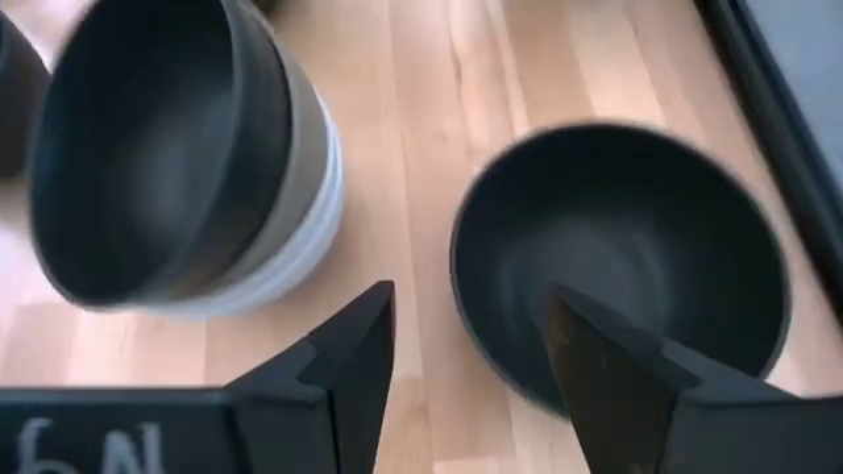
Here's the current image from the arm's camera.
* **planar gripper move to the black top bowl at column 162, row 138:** 15.2 centimeters to the left, 2.5 centimeters up
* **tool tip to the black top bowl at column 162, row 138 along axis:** 13.7 centimeters
